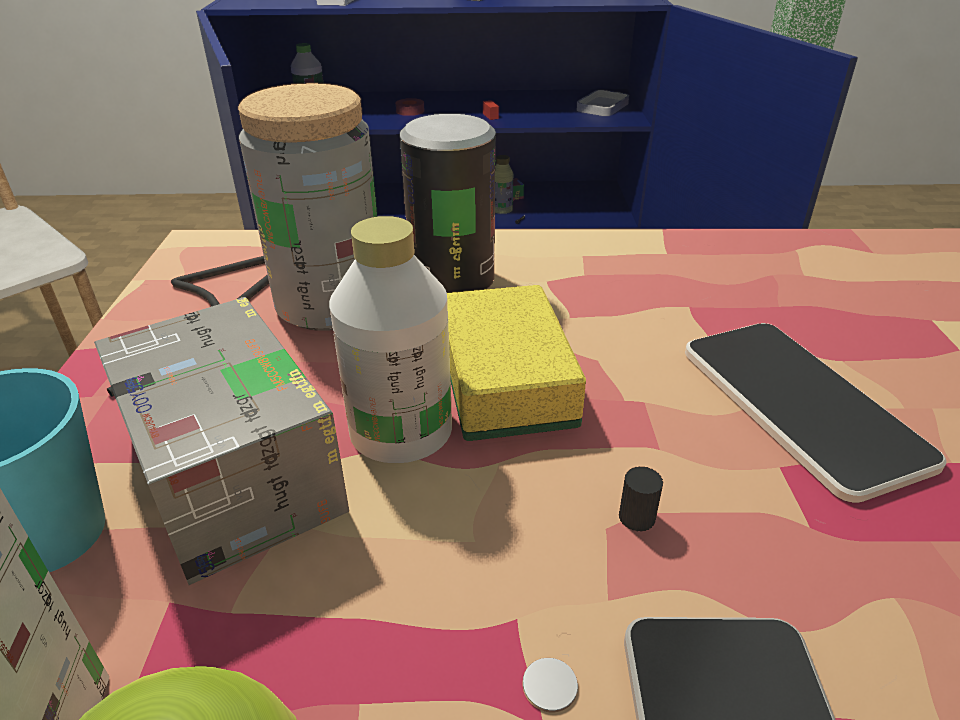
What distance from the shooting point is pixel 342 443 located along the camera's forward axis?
411 mm

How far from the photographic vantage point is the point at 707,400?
17.32 inches

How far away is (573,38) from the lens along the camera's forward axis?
5.366 feet

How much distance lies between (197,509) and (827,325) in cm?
43.0

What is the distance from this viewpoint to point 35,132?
2.802 m

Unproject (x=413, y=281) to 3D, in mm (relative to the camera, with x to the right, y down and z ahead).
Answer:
(-33, -39, 350)

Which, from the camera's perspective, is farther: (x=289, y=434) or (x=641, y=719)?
(x=289, y=434)

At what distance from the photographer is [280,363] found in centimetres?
35.8

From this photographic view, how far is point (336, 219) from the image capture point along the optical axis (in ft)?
1.489

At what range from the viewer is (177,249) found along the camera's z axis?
1.992ft

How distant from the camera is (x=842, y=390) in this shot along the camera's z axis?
434 mm

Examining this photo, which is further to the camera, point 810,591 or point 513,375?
point 513,375

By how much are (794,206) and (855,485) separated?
929 mm

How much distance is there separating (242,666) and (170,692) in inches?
3.59

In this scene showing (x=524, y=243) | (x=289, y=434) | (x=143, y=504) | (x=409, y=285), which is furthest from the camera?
(x=524, y=243)

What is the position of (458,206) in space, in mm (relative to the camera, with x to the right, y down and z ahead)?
(-15, -106, 488)

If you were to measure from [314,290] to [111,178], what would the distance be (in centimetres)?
290.0
